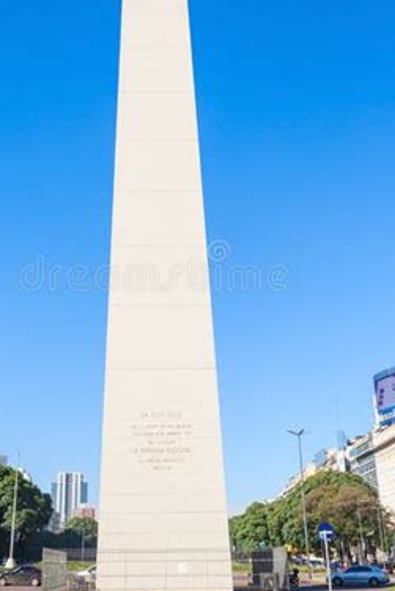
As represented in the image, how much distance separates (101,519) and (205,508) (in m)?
4.50

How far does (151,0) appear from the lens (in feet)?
129

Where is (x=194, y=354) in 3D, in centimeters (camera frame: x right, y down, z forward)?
(-19, 271, 3347)

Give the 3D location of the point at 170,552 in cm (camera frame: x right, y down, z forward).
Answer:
(-120, 1098, 3113)

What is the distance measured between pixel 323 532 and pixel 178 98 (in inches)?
883

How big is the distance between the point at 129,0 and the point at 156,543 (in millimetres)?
28422

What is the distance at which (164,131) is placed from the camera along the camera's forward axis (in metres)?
36.7

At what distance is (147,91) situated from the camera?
37348 mm

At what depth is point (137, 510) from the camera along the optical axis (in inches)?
1225

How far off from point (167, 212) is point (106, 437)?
11.3 m

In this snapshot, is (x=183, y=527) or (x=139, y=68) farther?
(x=139, y=68)

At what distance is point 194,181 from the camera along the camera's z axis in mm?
35915

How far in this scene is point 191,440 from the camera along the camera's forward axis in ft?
105

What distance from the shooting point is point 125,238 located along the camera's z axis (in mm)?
34831

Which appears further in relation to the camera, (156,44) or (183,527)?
(156,44)

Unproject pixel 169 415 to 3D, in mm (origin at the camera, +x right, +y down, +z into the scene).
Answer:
(-1316, 5364, 32335)

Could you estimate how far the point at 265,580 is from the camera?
1422 inches

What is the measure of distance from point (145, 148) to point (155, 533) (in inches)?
729

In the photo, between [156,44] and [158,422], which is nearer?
[158,422]

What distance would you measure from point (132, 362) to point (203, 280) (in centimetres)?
523

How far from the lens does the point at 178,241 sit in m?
35.1
